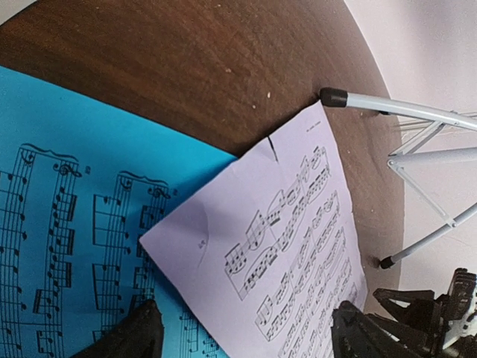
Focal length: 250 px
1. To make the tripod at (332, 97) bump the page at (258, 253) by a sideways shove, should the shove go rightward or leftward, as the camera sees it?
leftward
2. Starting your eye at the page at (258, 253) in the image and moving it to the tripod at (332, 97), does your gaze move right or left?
right
